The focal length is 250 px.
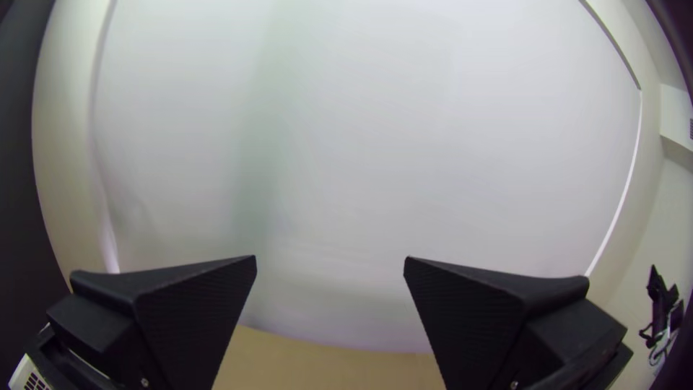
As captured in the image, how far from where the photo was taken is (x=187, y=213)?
0.54 m

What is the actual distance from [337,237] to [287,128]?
0.868 ft

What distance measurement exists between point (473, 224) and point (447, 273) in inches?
22.65

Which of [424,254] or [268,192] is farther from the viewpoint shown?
[424,254]

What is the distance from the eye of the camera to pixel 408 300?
0.64m

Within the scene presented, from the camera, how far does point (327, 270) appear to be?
0.60 m

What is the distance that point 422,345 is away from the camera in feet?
2.34

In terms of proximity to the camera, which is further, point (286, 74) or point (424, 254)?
point (424, 254)

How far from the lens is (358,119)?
0.47 m

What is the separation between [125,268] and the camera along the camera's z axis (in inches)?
24.18

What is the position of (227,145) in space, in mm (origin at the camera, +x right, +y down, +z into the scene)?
(-212, -113, 482)

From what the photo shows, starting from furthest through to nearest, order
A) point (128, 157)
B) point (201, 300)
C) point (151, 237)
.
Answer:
point (151, 237)
point (128, 157)
point (201, 300)

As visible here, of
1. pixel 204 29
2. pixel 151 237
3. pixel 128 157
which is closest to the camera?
pixel 204 29

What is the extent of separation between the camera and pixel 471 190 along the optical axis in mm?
515

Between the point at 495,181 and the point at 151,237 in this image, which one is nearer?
the point at 495,181

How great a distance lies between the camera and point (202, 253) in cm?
58.3

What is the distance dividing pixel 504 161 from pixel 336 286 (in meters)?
0.53

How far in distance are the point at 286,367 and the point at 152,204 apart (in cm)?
53.0

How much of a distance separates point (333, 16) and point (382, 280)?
2.034ft

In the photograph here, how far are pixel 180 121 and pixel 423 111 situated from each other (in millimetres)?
516

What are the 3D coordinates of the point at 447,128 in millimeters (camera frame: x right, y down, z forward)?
(250, -149, 467)

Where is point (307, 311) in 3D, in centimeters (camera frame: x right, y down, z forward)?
(-6.0, 31.8, 65.7)

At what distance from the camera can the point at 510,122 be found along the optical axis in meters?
0.45
